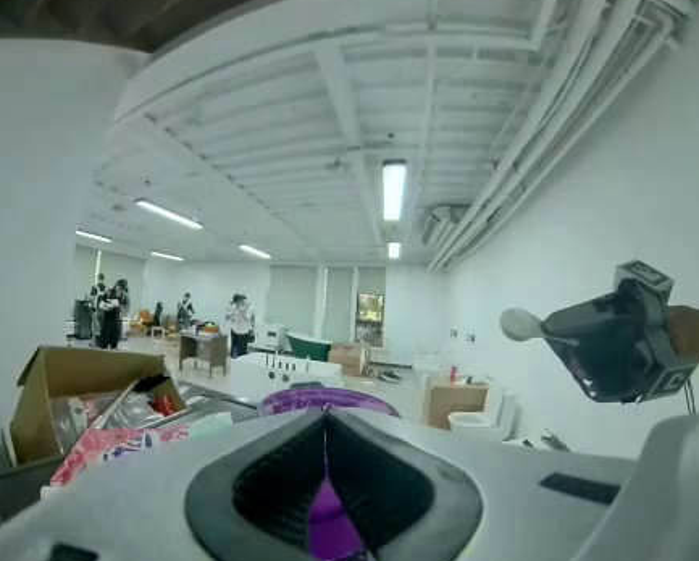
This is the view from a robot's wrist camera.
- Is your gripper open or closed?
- Closed or nearly closed
- Between point column 281, row 248 and the point at column 523, row 325, which is nearer the lens?
- The point at column 523, row 325
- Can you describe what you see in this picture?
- I see a large white room with people standing around, furniture and bathroom fixtures in the background, an open cardboard box on the left, a purple object near my black gripper fingers, and a dark device with printed markers on the right.
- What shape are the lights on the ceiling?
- Long, narrow rectangles
- Given point column 207, row 120 and point column 144, row 189, return the one farther from the camera.
- Point column 144, row 189
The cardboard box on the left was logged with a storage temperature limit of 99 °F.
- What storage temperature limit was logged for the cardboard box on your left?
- 99 °F
